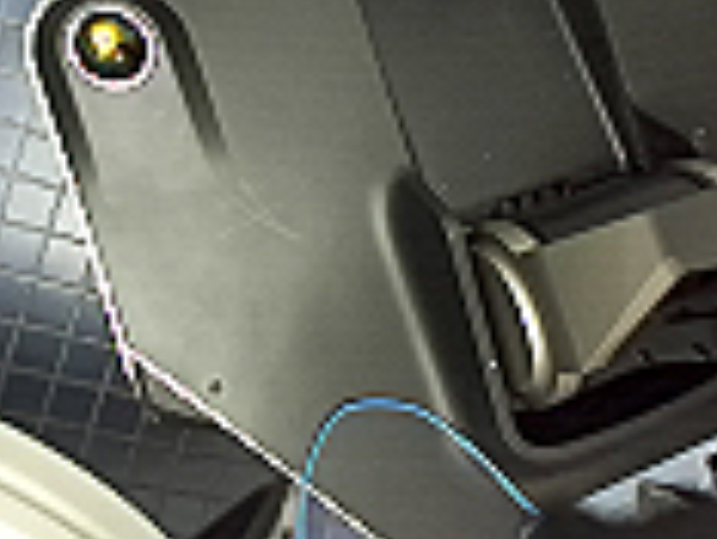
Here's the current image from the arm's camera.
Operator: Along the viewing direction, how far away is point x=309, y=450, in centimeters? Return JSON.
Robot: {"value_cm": 36}
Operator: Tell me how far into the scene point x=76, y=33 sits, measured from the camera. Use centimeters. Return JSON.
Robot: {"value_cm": 36}
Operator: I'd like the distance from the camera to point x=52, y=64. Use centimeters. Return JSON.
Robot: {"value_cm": 36}
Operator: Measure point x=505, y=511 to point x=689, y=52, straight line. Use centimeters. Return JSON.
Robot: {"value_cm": 40}
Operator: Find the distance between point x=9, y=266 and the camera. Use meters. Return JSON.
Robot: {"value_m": 0.61}
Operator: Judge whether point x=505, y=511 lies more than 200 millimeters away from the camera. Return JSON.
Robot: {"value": true}
